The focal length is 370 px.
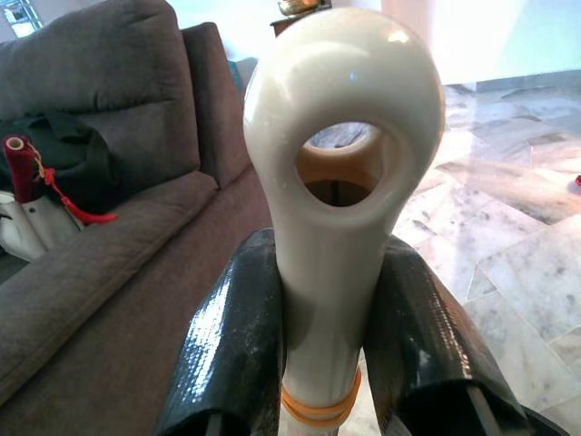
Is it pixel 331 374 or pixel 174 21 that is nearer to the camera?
pixel 331 374

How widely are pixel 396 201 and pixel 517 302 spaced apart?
1.16m

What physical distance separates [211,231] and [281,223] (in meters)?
0.87

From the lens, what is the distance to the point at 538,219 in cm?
129.6

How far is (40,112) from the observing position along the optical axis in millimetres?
982

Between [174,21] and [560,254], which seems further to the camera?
[560,254]

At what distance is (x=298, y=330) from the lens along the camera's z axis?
3.10 inches

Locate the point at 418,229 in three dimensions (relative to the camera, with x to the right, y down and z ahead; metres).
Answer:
(0.473, 0.048, 1.405)

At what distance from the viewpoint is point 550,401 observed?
2.614 feet

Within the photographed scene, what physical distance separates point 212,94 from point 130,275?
19.05 inches

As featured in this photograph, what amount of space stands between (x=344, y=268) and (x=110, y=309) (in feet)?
2.38

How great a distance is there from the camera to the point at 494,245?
1.24 meters

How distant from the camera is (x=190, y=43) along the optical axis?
2.948 feet

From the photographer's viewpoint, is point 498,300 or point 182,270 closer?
point 182,270

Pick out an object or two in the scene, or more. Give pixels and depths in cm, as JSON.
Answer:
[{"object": "broom handle", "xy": [340, 182], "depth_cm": 7.2}]

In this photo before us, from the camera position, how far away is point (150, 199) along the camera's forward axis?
0.83m

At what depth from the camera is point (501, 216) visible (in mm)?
1358

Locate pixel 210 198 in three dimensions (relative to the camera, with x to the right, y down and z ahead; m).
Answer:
(-0.209, -0.045, 0.924)
